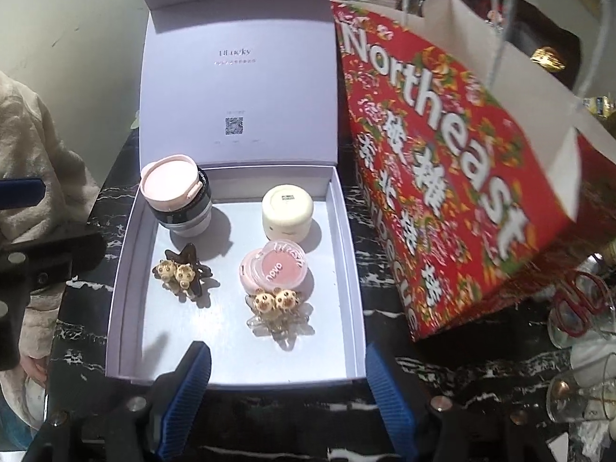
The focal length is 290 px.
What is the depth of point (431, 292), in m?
0.217
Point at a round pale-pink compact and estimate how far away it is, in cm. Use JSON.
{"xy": [280, 265], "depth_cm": 27.4}
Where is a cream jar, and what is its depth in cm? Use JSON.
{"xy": [286, 205], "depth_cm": 28.5}
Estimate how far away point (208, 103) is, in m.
0.267
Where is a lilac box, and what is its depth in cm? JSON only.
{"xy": [238, 82], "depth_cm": 26.1}
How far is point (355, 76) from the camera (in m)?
0.209
